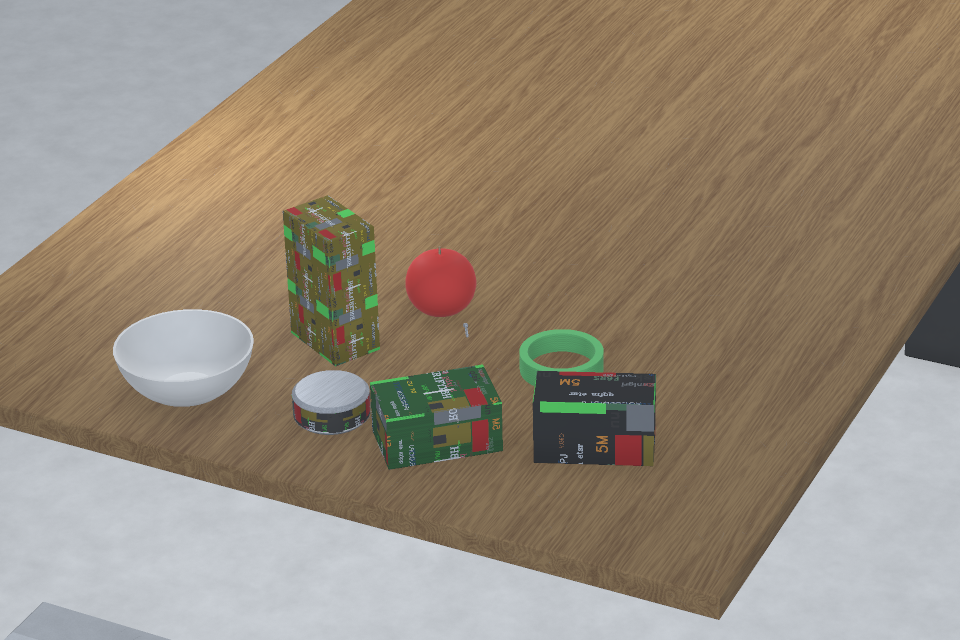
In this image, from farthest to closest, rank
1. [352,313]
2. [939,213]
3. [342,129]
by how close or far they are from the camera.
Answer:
[342,129], [939,213], [352,313]

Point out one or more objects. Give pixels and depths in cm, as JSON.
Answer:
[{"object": "can", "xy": [331, 402], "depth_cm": 285.5}]

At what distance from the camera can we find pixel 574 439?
2.787 m

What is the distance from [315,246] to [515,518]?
1.369 feet

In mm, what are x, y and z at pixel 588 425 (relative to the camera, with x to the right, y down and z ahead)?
(114, 111, 2776)

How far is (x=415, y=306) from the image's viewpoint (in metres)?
3.060

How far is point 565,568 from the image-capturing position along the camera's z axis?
2669 millimetres

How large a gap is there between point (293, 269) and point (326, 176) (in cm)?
41.4

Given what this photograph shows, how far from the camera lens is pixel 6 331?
307.0 cm

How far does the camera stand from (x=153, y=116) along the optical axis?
5.045 metres

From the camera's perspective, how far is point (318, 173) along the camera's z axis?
11.134 feet

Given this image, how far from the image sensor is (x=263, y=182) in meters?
3.376

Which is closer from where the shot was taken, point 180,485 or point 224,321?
point 224,321

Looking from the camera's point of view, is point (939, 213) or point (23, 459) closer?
point (939, 213)

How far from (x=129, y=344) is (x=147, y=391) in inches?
3.76

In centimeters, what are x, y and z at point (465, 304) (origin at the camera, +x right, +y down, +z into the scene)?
(-1.7, -1.8, 305.2)

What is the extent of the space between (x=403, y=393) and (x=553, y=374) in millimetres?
161

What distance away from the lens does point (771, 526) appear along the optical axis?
2.709 meters
